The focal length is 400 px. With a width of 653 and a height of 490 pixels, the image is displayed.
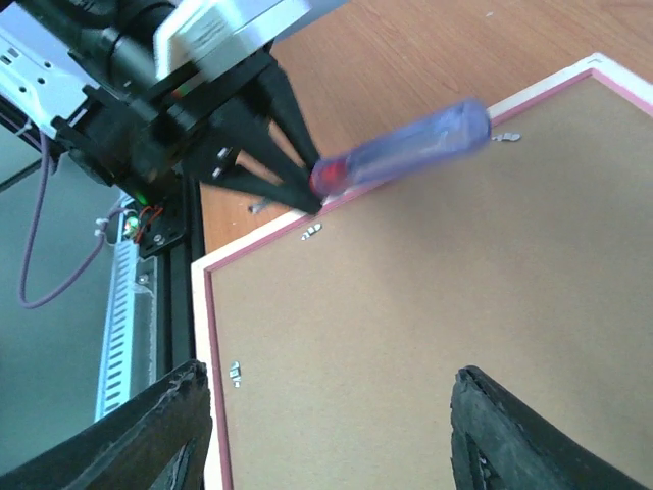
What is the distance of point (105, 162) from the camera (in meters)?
0.42

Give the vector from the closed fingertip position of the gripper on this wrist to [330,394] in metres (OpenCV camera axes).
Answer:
(0.001, 0.083, 0.209)

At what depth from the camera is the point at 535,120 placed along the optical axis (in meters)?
0.36

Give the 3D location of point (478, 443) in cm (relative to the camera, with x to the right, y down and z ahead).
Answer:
(3.0, 4.0, 7.9)

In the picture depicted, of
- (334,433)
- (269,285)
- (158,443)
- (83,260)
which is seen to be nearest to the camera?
(158,443)

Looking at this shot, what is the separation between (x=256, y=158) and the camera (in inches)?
8.35

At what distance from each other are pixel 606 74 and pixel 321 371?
1.146ft

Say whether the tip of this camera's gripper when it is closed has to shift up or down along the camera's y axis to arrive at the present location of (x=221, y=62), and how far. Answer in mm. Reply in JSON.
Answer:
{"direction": "up", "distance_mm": 113}

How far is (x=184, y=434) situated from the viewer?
8.0cm

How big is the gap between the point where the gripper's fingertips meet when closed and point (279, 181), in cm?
15.4

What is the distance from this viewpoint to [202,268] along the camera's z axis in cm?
41.9

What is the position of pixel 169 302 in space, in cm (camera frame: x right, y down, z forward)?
(-16.7, 6.4, 42.5)

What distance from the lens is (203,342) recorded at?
1.197 feet

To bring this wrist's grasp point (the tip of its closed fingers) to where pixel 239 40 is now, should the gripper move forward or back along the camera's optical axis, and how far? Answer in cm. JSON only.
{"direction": "forward", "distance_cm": 6.4}

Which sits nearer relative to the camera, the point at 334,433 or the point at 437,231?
the point at 334,433

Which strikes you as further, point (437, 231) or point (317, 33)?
point (317, 33)

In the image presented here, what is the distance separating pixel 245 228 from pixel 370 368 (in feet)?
0.71

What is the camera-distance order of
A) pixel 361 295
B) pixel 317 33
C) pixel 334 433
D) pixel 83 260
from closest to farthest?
1. pixel 334 433
2. pixel 361 295
3. pixel 83 260
4. pixel 317 33

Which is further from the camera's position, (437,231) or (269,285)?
(269,285)

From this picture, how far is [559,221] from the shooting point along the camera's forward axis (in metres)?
0.30

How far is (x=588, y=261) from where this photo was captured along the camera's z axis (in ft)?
0.92

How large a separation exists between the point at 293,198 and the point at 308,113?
310 mm

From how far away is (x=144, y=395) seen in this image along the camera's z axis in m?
0.07

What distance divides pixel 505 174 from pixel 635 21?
0.683 feet

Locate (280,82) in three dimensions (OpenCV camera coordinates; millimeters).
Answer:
(-26, -90, 223)

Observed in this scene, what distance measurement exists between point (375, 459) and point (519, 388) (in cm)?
10.6

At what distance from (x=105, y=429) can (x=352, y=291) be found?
28.9cm
